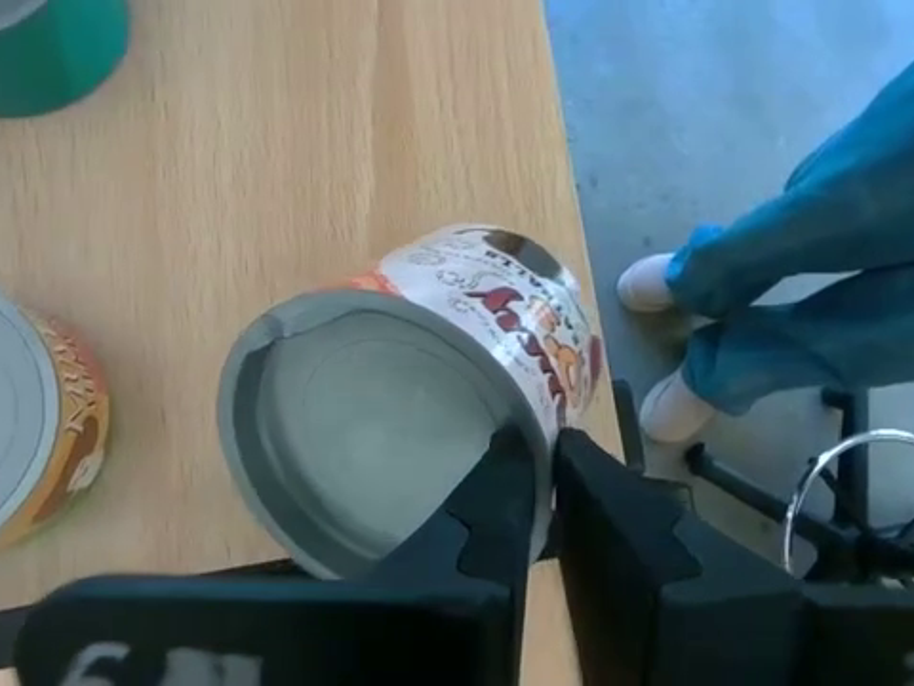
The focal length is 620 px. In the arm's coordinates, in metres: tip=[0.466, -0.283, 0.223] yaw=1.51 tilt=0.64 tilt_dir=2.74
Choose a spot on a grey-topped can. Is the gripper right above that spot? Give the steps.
Grey-topped can: pixel (408, 412)
Where the gripper would land: (455, 476)
Offset right in the image ≈ -0.021 m
Offset up in the image ≈ 0.009 m
Image right, in the arm's axes = (cos(yaw), sin(yaw)) = (cos(1.51), sin(1.51)) = (0.061, 0.998)
Image up, in the arm's axes = (-sin(yaw), cos(yaw)) = (-0.998, 0.061)
Move = offset right * image right + offset up * image up = -0.021 * (0.061, 0.998) + 0.009 * (-0.998, 0.061) = (-0.010, -0.020) m
Target = tip + move = (0.466, -0.283) + (-0.010, -0.020) = (0.456, -0.303) m
Distance to move = sqrt((-0.010)^2 + (-0.020)^2) = 0.022 m
Lined up (within 0.02 m)? 0.022 >= 0.02, so no
